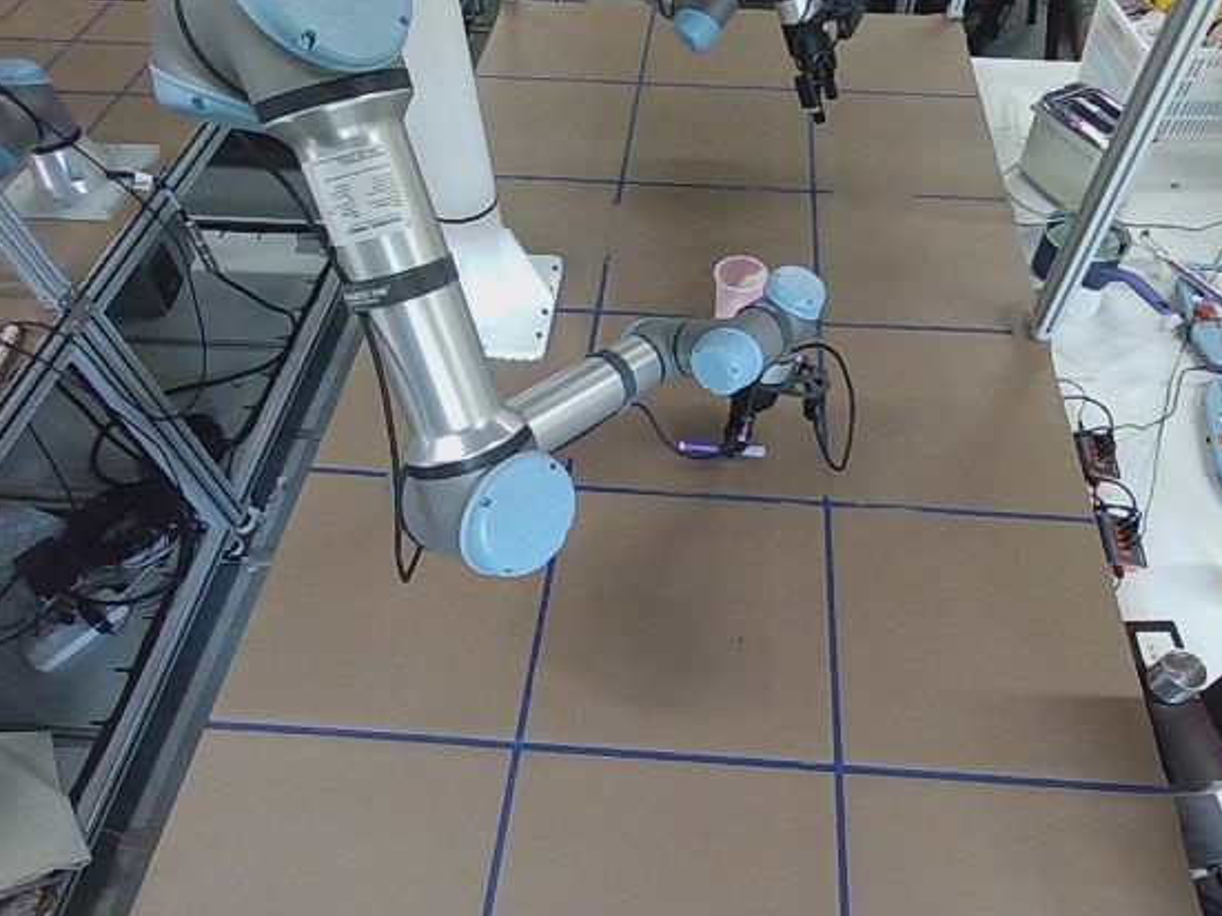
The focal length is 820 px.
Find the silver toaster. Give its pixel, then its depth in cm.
(1072, 127), 174.1 cm
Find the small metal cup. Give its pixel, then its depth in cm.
(1176, 677), 108.8 cm
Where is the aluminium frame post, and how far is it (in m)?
(1127, 163), 1.154 m
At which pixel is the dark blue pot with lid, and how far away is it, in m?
(1105, 269), 1.629 m
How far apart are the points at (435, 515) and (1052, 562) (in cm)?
88.4
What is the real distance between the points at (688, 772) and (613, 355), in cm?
52.0
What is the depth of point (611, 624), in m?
1.12
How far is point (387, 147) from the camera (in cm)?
61.1
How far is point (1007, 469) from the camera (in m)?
1.27
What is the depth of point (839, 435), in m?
1.32
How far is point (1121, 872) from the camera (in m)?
0.94
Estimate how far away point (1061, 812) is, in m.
0.98
